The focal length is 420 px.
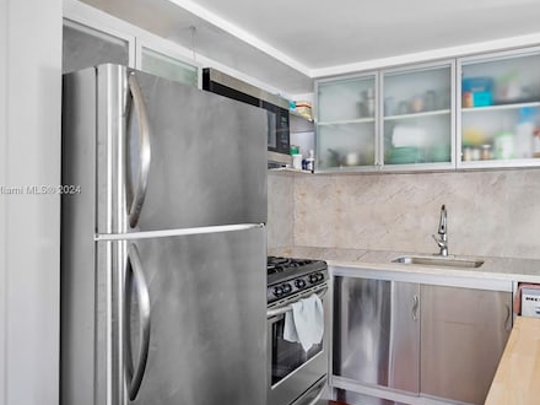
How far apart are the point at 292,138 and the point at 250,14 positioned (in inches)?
45.9

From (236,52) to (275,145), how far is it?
0.62 meters

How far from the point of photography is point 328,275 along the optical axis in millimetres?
2616

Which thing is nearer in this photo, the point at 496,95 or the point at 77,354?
the point at 77,354

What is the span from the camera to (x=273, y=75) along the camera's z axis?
9.90ft

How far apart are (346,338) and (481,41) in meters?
2.03

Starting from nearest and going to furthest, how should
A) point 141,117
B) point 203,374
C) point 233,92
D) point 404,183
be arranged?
point 141,117
point 203,374
point 233,92
point 404,183

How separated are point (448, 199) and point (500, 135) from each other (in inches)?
23.7

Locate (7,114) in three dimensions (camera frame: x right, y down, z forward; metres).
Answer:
(-0.69, -0.24, 1.20)

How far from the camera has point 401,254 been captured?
2.99 meters

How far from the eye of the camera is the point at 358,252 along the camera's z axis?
309 cm

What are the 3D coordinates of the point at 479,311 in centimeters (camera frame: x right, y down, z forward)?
(114, 59, 220)

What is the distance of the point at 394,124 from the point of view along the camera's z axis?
2828 millimetres

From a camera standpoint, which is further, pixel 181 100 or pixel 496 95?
pixel 496 95

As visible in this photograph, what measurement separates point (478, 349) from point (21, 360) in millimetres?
2074

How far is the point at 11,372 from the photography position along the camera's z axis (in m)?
1.22

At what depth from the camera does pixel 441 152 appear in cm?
262

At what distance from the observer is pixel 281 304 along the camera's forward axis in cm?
209

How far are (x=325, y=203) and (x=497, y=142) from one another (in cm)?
140

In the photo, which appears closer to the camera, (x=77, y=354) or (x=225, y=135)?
(x=77, y=354)

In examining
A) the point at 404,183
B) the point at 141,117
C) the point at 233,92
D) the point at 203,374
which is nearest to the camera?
the point at 141,117

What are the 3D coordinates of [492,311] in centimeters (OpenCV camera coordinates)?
(120, 59, 217)

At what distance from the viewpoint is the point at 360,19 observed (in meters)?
2.21
